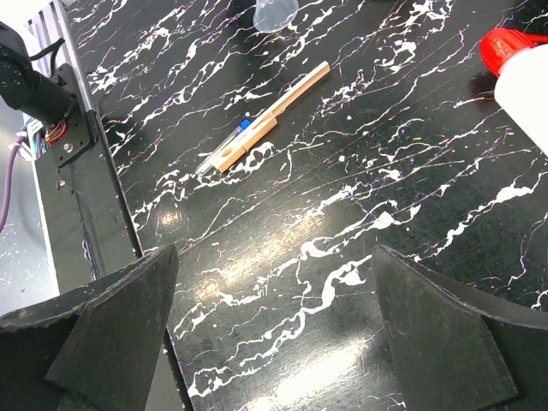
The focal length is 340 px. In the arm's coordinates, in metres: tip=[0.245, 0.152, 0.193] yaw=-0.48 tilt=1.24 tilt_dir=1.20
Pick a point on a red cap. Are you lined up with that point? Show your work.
Red cap: at (501, 43)
Spot straight below the gripper: (337, 293)
Gap right in the image ≈ 0.166 m
Gap up in the image ≈ 0.203 m
Image right, in the arm's axes = (cos(yaw), sin(yaw)) = (cos(-0.48), sin(-0.48)) = (0.887, -0.462)
Image up, in the arm's axes = (-sin(yaw), cos(yaw)) = (0.462, 0.887)
Move = gap right × image right + gap up × image up = 0.166 × (0.887, -0.462) + 0.203 × (0.462, 0.887) = (0.241, 0.103) m
Target = tip + move = (0.245, 0.152) + (0.241, 0.103) = (0.486, 0.255) m
Length of the move = √(0.241² + 0.103²) = 0.262 m
Lined up (within 0.02 m)? 0.262 ≥ 0.02, so no
